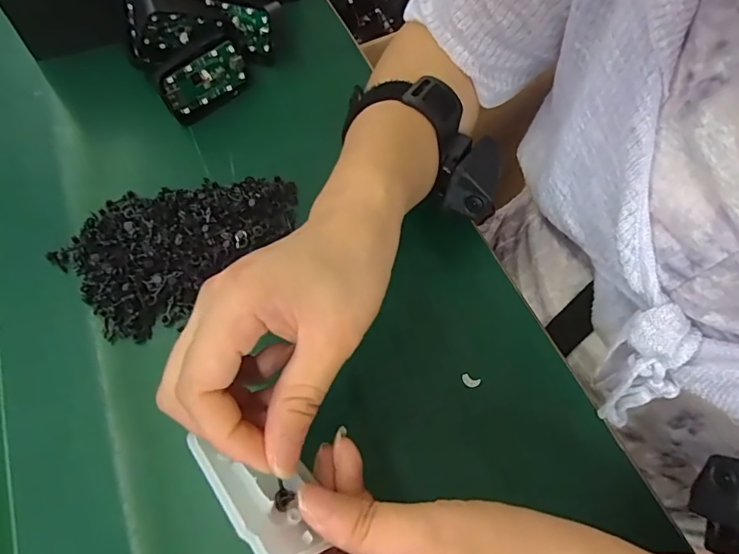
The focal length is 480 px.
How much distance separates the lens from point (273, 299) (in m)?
0.182

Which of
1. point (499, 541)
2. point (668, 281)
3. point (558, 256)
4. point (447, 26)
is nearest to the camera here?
point (499, 541)

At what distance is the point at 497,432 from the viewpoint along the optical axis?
0.274 meters

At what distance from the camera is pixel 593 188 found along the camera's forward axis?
0.242 meters

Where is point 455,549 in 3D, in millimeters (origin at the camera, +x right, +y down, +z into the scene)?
(28, 90, 158)

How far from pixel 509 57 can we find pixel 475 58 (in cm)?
2.1

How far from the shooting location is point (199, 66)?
0.348 m

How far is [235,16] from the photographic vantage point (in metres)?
0.380

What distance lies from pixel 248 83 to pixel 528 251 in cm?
25.3

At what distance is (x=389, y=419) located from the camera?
0.280 meters

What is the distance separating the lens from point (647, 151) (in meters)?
0.203

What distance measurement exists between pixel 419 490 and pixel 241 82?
31.8 centimetres

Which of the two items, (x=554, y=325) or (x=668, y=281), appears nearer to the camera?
(x=668, y=281)

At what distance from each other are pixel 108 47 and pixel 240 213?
0.225 m

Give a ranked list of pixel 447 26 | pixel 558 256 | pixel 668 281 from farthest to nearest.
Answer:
1. pixel 558 256
2. pixel 447 26
3. pixel 668 281

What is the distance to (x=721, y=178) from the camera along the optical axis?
0.182m

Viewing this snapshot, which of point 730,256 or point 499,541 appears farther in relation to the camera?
point 730,256

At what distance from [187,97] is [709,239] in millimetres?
337

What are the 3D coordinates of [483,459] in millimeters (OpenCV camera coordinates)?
(63, 101, 265)

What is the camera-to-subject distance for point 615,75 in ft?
0.689

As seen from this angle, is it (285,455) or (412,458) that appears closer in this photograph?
(285,455)

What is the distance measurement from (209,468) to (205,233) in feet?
0.537

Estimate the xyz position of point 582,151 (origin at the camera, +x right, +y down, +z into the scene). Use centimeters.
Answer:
(10.9, -6.4, 24.5)
